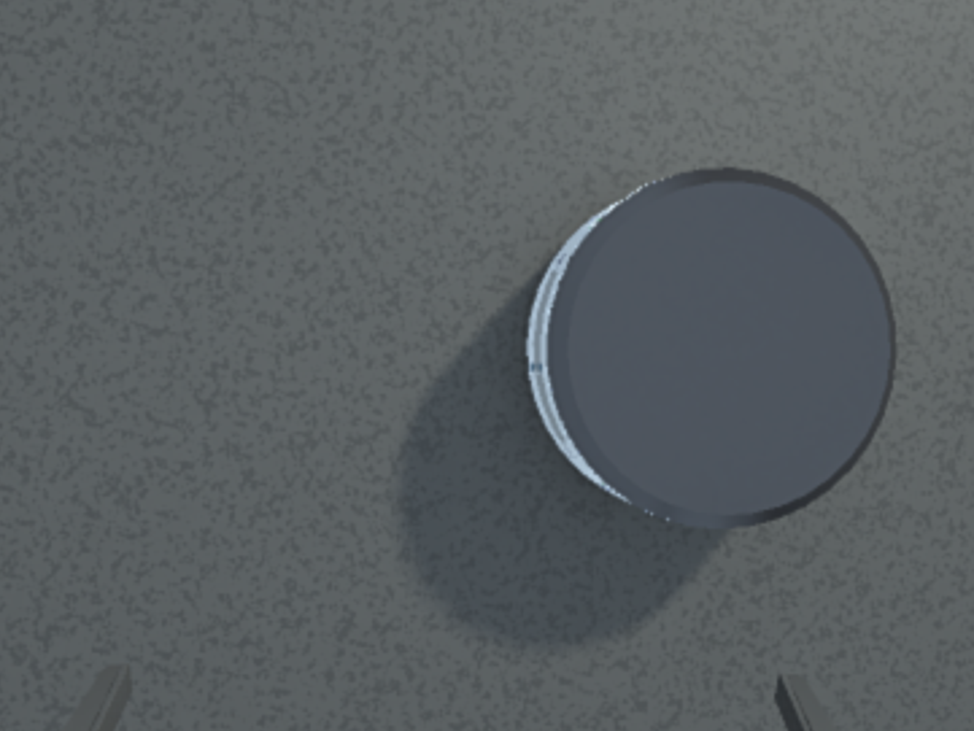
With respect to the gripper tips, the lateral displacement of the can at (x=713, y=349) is 6 centimeters right.
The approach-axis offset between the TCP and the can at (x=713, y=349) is 8 centimeters.
